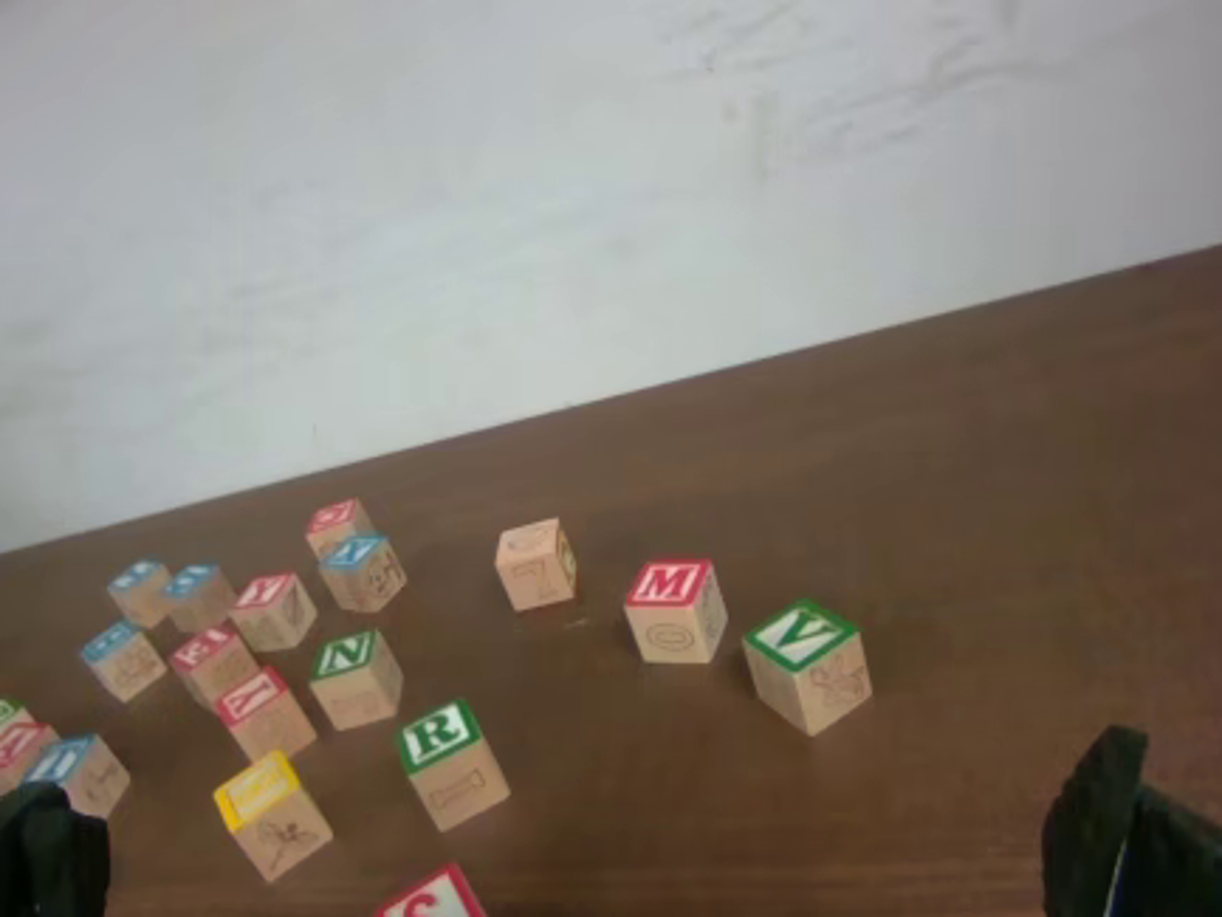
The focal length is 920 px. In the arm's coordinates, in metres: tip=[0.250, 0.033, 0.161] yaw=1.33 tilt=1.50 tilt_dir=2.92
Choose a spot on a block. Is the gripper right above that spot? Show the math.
Block: at (808, 667)
Where the gripper would land: below the image
Offset right in the image ≈ 0.046 m
Offset up in the image ≈ 0.178 m
Image right, in the arm's axes = (cos(yaw), sin(yaw)) = (cos(1.33), sin(1.33)) = (0.238, 0.971)
Image up, in the arm's axes = (-sin(yaw), cos(yaw)) = (-0.971, 0.238)
Move = offset right * image right + offset up * image up = 0.046 * (0.238, 0.971) + 0.178 * (-0.971, 0.238) = (-0.162, 0.087) m
Goal = tip + move = (0.250, 0.033) + (-0.162, 0.087) = (0.088, 0.120) m
Distance to move = sqrt((-0.162)^2 + 0.087^2) = 0.184 m
Lined up (within 0.02 m)? 0.184 >= 0.02, so no
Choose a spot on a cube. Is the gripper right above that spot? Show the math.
Cube: at (275, 822)
Where the gripper would land: below the image
Offset right in the image ≈ -0.160 m
Offset up in the image ≈ 0.181 m
Image right, in the arm's axes = (cos(yaw), sin(yaw)) = (cos(1.33), sin(1.33)) = (0.238, 0.971)
Image up, in the arm's axes = (-sin(yaw), cos(yaw)) = (-0.971, 0.238)
Move = offset right * image right + offset up * image up = -0.160 * (0.238, 0.971) + 0.181 * (-0.971, 0.238) = (-0.214, -0.112) m
Goal = tip + move = (0.250, 0.033) + (-0.214, -0.112) = (0.036, -0.079) m
Distance to move = sqrt((-0.214)^2 + (-0.112)^2) = 0.242 m
Lined up (within 0.02 m)? 0.242 >= 0.02, so no
